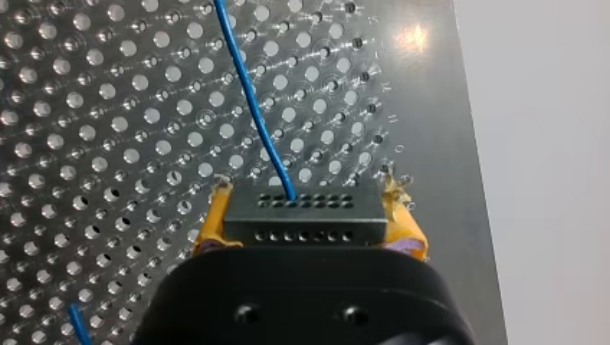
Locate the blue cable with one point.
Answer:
(252,108)

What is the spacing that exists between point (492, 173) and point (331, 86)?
127 millimetres

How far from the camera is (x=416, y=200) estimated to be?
11.14 inches

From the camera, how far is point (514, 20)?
0.270 meters

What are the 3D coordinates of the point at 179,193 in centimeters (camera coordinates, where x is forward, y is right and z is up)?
(27.0, -7.8, -1.0)

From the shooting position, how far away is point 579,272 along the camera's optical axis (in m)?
0.320

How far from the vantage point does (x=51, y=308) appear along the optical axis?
283mm

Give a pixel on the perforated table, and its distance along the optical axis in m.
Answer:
(108, 144), 0.260 m

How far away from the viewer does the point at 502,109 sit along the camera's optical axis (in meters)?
0.284

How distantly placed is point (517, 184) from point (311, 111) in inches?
6.02

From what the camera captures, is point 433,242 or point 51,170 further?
point 433,242

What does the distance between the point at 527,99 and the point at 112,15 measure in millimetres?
260

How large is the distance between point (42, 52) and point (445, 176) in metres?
0.253

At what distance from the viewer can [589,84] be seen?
0.285 m

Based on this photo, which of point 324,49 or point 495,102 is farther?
point 495,102

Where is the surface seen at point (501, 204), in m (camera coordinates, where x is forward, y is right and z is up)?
(0.300, 0.137, -0.019)

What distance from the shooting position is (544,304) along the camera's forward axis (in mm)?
323

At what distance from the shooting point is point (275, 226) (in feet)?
0.388

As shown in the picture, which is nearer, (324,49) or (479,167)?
(324,49)

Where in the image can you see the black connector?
(302, 207)
